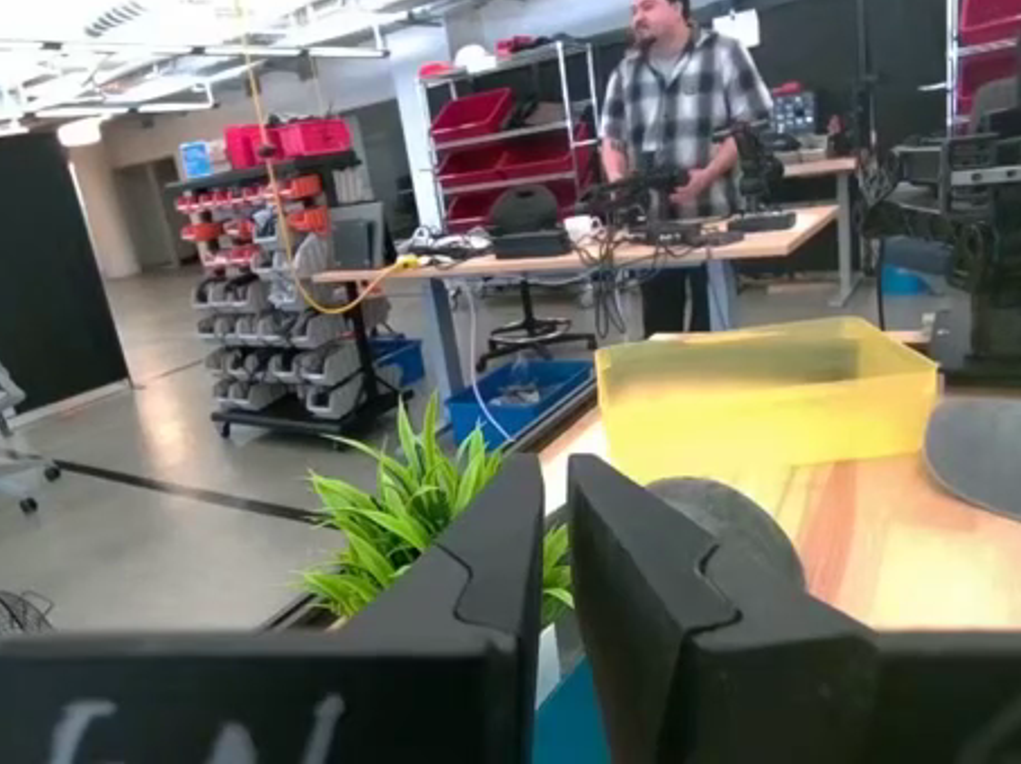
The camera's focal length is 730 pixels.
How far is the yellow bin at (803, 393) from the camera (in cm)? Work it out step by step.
True size: about 26.2 cm
Opposite edges: (605, 421), (936, 380)
Apparent size = sqrt((936 - 605)^2 + (421 - 380)^2) = 334 px
Distance = focal length * true size / apparent size = 730 * 26.2 / 334 = 57.3 cm
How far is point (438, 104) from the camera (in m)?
5.926
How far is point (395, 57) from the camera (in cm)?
573.7
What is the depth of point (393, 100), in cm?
583.6
